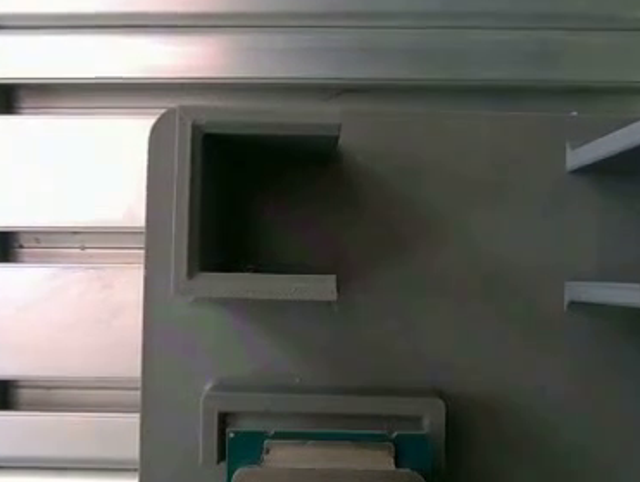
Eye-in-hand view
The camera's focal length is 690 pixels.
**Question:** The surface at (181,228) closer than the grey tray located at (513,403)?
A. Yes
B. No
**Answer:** A.

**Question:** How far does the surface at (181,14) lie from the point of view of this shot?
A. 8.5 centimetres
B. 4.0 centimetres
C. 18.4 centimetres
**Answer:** C.

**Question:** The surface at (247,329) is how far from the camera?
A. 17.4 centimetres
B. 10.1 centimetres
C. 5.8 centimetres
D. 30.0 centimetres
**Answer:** A.

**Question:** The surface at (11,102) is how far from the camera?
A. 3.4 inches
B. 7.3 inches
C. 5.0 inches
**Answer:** B.

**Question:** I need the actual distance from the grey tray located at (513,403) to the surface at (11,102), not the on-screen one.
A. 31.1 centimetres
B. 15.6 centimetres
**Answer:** B.

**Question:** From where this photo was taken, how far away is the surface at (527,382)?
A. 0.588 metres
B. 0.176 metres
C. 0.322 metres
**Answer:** B.

